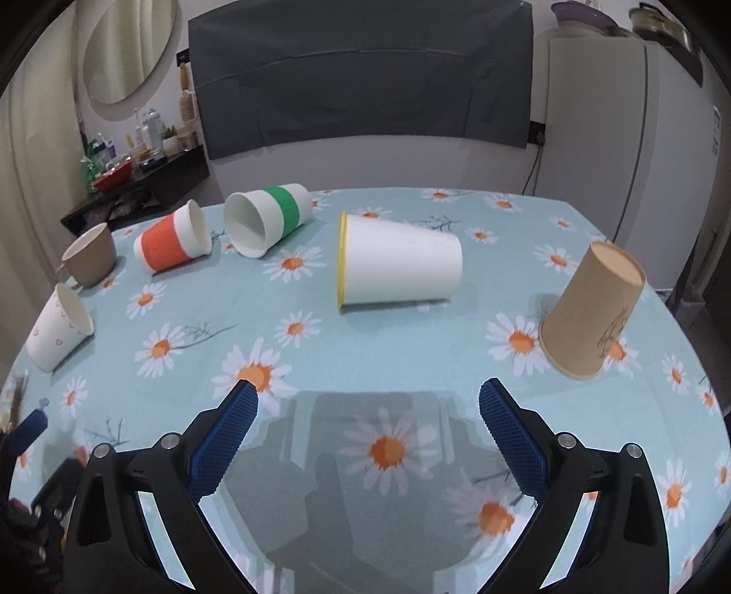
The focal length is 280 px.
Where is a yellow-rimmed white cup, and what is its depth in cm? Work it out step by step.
Pixel: (398, 265)
Edge pixels: (400, 223), (400, 302)
Apparent size = 302 - 223 = 79 px
Physical size ~ 5.9 cm
Depth = focal length * physical size / apparent size = 280 * 5.9 / 79 = 20.9 cm
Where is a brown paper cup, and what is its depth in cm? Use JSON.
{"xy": [592, 311], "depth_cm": 14.0}
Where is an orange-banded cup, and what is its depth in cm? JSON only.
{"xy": [174, 245], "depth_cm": 26.0}
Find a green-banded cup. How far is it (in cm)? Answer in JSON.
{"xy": [267, 220], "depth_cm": 25.8}
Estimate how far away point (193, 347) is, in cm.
20.2
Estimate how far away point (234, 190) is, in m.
0.930
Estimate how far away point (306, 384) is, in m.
0.177
